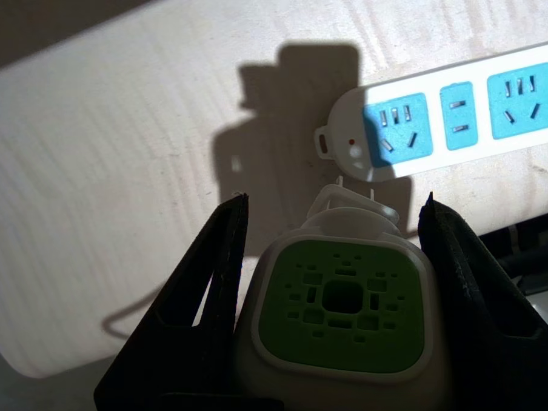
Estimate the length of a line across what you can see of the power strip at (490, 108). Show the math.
True size: about 5.2 cm
Edges: (479, 60), (501, 153)
Apparent size = sqrt((501 - 479)^2 + (153 - 60)^2) = 96 px
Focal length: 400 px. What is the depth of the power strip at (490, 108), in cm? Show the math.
Depth = focal length * true size / apparent size = 400 * 5.2 / 96 = 21.7 cm
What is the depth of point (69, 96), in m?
0.24
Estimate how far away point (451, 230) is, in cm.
10.1
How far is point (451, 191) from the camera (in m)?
0.25
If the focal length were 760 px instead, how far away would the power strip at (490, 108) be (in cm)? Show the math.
Depth = focal length * true size / apparent size = 760 * 5.2 / 96 = 41.2 cm
